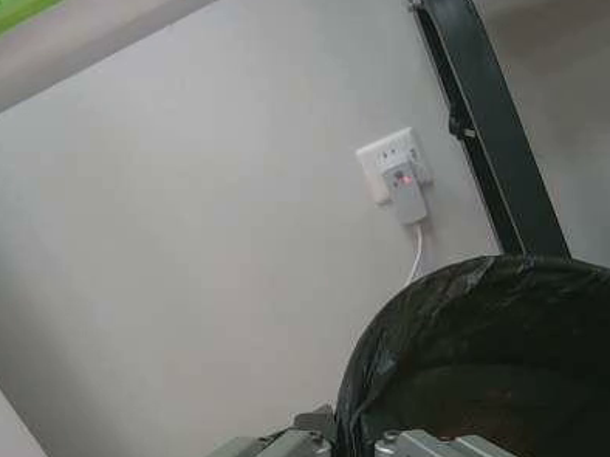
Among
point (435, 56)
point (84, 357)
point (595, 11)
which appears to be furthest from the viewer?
point (84, 357)

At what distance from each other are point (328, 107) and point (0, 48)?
0.45 meters

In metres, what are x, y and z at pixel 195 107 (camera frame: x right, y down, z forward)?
(-0.151, -0.165, 0.859)

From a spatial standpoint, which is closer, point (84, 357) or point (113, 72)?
point (113, 72)

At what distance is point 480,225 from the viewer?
897mm

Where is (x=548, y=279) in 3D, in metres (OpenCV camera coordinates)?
(0.118, 0.025, 0.289)

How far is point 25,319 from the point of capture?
37.25 inches

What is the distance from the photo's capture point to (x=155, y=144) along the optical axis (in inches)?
34.38

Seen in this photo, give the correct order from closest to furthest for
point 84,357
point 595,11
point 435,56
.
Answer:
point 435,56 → point 595,11 → point 84,357

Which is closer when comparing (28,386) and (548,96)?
(548,96)

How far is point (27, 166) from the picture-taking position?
2.897ft

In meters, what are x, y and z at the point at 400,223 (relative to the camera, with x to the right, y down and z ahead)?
(0.140, -0.005, 0.898)

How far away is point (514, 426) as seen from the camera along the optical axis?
0.31 meters

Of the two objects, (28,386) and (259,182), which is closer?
(259,182)

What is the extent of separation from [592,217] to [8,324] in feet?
2.98

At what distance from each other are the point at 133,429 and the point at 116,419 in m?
0.03

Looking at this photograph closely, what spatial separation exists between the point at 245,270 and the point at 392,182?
0.26 metres

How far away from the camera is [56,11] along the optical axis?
0.83m

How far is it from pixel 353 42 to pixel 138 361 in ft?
1.91

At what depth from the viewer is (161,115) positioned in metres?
0.86

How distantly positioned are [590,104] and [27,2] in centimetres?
77.2

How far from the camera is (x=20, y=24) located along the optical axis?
83.3 cm

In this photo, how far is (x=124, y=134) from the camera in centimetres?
87.0
